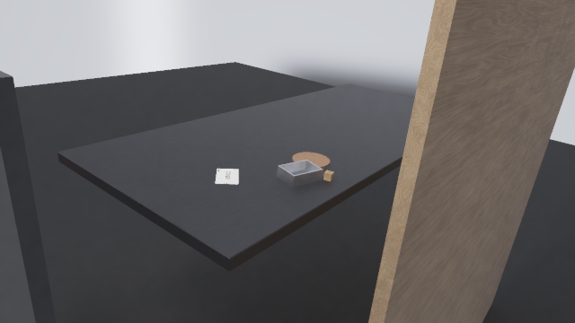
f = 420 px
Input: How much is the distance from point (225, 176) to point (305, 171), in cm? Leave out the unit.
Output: 20.7
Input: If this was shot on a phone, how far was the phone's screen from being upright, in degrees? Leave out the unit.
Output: 23
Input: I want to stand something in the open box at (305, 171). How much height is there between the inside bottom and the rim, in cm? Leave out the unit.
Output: 2.5
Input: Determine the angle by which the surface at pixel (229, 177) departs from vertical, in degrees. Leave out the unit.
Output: 90
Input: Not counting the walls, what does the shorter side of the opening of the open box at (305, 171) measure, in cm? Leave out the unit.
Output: 5.9
